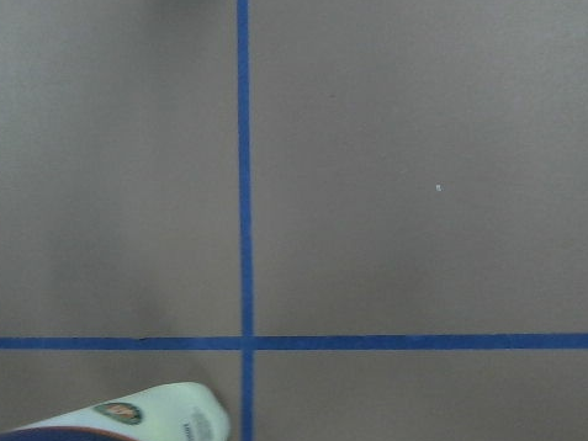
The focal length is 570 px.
Work out how far point x=43, y=189 is from the camera's viewpoint. 510 mm.
Work out how far point x=64, y=272 is from the camera's viewpoint. 492 mm.
Camera distance of point x=259, y=86? 461 mm.
